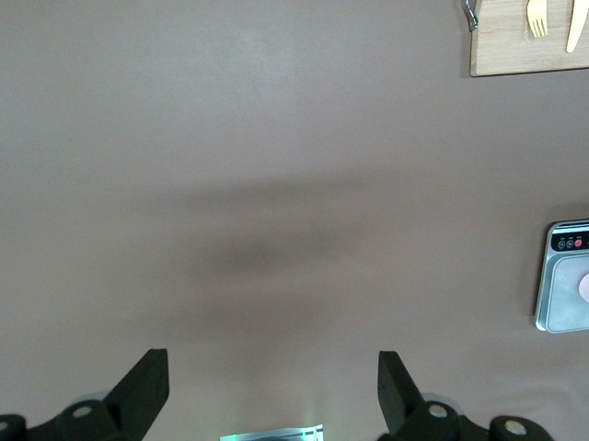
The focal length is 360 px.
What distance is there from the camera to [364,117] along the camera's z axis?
0.514 metres

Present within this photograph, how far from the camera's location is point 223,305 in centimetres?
58.1

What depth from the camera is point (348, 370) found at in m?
0.642

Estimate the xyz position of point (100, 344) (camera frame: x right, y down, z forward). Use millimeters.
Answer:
(-324, 197, 583)

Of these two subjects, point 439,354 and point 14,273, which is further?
point 439,354

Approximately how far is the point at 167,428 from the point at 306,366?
280 millimetres

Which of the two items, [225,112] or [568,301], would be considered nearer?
[225,112]

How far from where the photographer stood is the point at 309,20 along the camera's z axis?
1.544ft

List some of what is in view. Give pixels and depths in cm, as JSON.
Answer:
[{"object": "scale", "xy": [564, 294], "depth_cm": 59.9}]

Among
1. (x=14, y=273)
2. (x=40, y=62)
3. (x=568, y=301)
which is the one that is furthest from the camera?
(x=568, y=301)

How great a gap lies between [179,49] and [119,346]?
18.62 inches

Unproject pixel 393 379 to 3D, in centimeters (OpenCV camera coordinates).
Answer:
(3.4, 5.5, 12.4)

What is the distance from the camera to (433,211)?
56.7 centimetres

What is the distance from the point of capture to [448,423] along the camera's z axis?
0.324ft

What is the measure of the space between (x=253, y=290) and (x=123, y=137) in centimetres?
29.8

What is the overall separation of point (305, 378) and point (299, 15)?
0.580 m

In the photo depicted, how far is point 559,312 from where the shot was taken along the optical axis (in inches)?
24.03

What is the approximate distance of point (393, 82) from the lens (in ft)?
1.652
